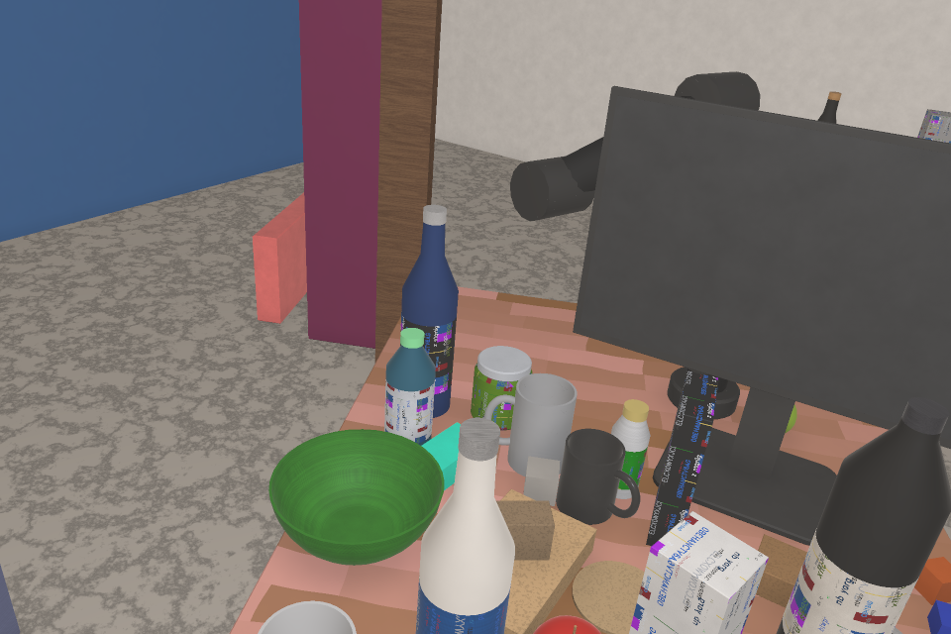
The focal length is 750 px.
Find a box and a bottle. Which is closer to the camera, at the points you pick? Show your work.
Box: pixel (529, 527), depth ≈ 77.8 cm
Bottle: pixel (875, 530), depth ≈ 62.6 cm
Comparison: 62.6 < 77.8
Answer: bottle
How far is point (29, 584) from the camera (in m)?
1.54
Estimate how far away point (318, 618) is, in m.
0.68
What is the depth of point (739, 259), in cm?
89.0
